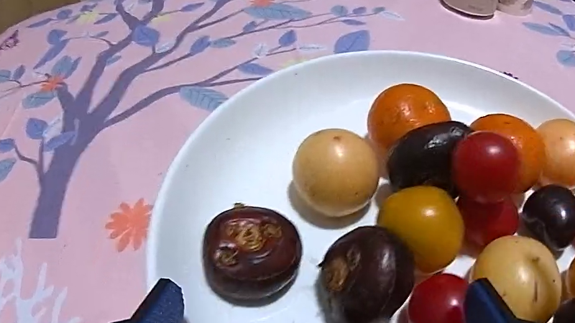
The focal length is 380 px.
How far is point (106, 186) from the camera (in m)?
0.202
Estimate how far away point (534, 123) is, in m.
0.218
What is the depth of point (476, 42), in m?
0.332
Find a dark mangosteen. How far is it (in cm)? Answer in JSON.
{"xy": [367, 278], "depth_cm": 12.1}
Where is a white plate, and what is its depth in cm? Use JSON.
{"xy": [228, 158], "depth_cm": 18.8}
